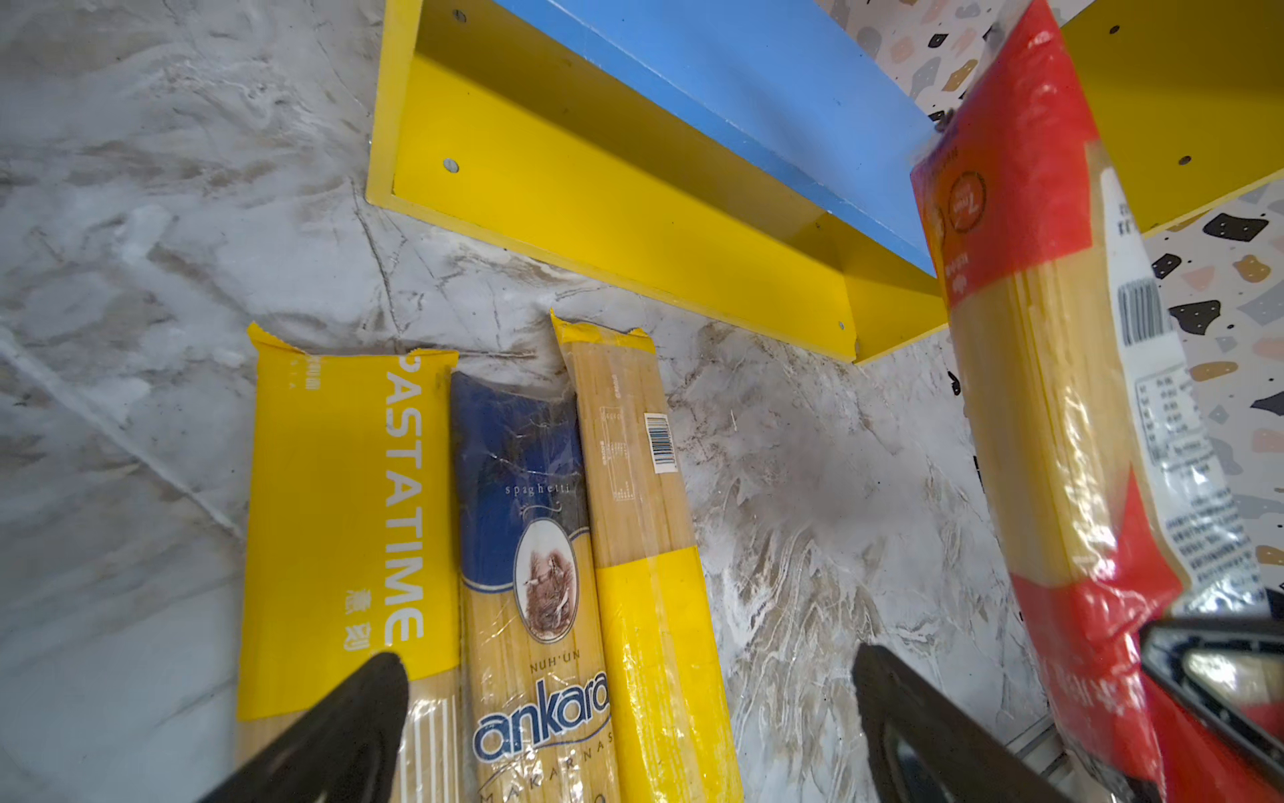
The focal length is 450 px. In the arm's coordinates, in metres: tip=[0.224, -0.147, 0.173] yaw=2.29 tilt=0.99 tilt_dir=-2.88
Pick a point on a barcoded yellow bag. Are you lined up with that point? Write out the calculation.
Barcoded yellow bag: at (350, 556)
Spot straight below the gripper: (453, 651)
Error right in the picture: about -0.048 m
Error up in the picture: about 0.035 m
Picture right, in the arm's axes = (cos(yaw), sin(yaw)) = (cos(2.29), sin(2.29)) = (-0.659, 0.752)
Picture up, in the arm's axes = (-sin(yaw), cos(yaw)) = (-0.752, -0.659)
Move = error right * picture right + error up * picture up = -0.048 * (-0.659, 0.752) + 0.035 * (-0.752, -0.659) = (0.005, -0.059) m
Goal = tip + move = (0.224, -0.147) + (0.005, -0.059) = (0.229, -0.206) m
Length of the move = sqrt(0.005^2 + (-0.059)^2) = 0.059 m
Lined up (within 0.02 m)? 0.059 >= 0.02, so no
